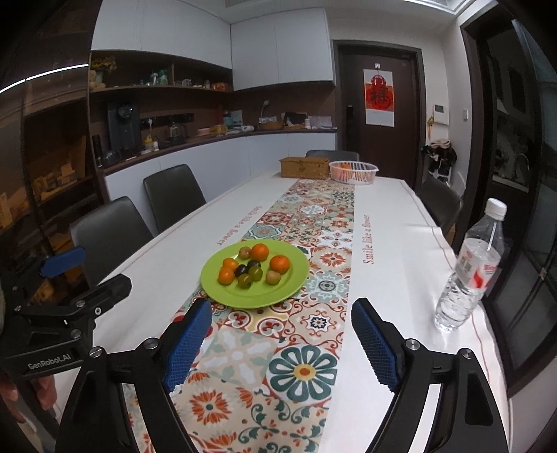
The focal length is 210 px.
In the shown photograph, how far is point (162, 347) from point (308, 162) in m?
1.10

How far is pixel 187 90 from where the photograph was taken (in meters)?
1.41

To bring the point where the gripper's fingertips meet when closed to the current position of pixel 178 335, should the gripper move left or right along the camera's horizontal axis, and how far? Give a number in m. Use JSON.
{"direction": "left", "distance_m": 0.048}

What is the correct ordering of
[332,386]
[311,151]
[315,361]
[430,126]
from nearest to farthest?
1. [332,386]
2. [315,361]
3. [311,151]
4. [430,126]

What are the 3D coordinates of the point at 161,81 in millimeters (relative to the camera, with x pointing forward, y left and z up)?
(1092, 906, 1197)

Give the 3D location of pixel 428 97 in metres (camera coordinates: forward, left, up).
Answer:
(1.449, -1.505, 1.465)

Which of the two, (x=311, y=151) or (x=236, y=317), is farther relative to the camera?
(x=311, y=151)

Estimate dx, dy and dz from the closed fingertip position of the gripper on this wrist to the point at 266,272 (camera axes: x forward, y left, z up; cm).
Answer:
(30.6, 3.3, -2.9)

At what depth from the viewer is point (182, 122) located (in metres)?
1.60

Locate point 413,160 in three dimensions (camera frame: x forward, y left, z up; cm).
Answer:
(199.4, -149.7, 90.5)

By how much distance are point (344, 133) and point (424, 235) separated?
76.19 inches

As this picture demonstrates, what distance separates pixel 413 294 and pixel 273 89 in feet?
7.77

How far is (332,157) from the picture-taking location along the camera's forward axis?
50.44 inches

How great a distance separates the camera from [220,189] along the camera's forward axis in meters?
1.69

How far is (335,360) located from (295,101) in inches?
92.11

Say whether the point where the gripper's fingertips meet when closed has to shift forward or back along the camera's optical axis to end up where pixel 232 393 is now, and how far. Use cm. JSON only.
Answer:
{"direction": "forward", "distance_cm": 9.1}

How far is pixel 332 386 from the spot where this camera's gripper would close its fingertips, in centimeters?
19.0

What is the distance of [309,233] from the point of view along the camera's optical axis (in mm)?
575

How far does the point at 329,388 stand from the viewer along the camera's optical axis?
0.22 m

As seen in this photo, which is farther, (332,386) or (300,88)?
(300,88)

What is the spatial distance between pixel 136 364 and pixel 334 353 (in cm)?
27.2

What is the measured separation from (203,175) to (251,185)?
650 millimetres

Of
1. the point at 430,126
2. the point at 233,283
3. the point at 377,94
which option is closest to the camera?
the point at 233,283

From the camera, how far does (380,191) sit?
0.89 metres

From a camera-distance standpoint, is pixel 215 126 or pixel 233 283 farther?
pixel 215 126

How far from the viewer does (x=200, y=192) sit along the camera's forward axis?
1295 millimetres

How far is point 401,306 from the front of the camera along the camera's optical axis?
32.9cm
